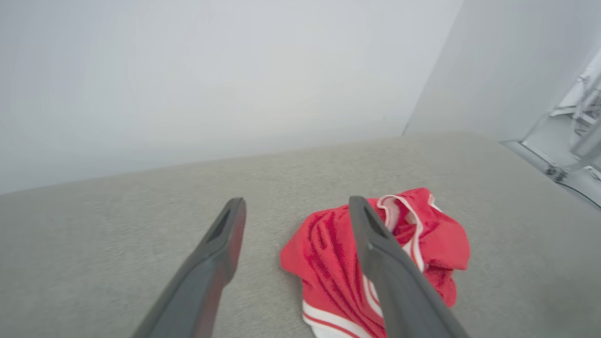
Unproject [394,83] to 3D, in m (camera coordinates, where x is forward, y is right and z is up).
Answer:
(0.669, 0.243, 0.223)

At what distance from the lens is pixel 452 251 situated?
0.784 feet

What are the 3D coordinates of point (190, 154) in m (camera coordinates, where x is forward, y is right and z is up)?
(0.568, -0.239, 0.033)

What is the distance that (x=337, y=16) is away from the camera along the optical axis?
0.49 meters

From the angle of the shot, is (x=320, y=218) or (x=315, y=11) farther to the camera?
(x=315, y=11)

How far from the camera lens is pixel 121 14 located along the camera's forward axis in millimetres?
358

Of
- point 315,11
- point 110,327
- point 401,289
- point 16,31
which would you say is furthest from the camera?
point 315,11

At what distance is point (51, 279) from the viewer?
264 millimetres

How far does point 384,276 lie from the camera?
0.07 meters

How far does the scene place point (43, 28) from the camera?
33.6cm

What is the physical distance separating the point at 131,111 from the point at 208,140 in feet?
0.49

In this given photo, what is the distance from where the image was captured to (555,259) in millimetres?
355

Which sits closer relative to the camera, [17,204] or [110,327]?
[110,327]

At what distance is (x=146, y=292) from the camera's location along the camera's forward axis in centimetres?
26.2

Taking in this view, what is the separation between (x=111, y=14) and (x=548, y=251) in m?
0.71

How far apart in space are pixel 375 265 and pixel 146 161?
1.893ft

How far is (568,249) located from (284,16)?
0.58 meters
